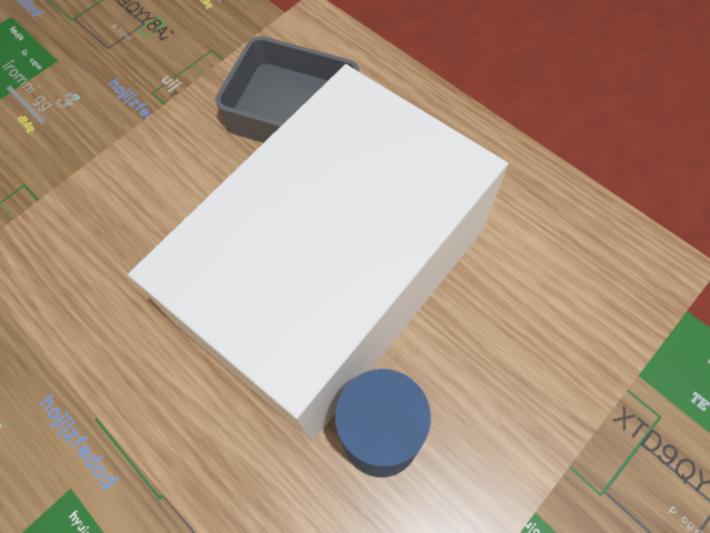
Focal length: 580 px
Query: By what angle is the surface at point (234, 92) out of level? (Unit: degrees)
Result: 90
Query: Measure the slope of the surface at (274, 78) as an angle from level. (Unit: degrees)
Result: 0
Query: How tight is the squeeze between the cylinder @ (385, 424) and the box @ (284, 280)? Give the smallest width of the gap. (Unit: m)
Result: 0.008
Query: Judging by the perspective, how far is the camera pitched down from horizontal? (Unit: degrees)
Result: 66
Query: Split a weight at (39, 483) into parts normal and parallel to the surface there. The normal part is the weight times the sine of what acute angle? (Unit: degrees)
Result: 90
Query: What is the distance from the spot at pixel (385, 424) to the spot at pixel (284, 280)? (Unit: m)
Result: 0.106
